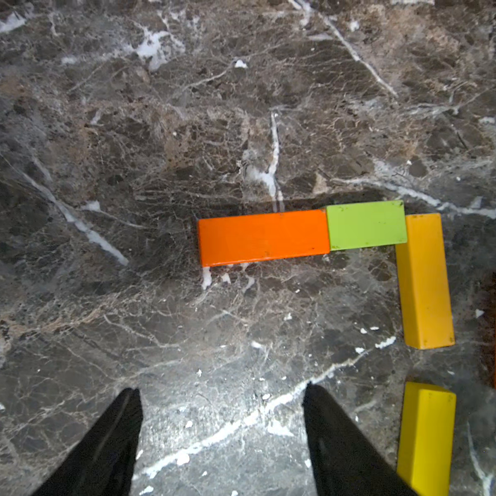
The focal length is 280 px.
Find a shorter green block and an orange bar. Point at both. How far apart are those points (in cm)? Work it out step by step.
Shorter green block: pixel (367, 224), depth ≈ 19.5 cm
Orange bar: pixel (265, 236), depth ≈ 18.4 cm
Difference across the image ≈ 7.4 cm
Depth difference = 19.5 - 18.4 = 1.1 cm
Distance = sqrt(difference across the image^2 + depth difference^2) = sqrt(7.4^2 + 1.1^2) = 7.5 cm
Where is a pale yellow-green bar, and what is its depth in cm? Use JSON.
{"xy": [430, 401], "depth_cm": 19.5}
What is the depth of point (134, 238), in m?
0.186
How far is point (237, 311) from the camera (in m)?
0.193
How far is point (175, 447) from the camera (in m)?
0.181
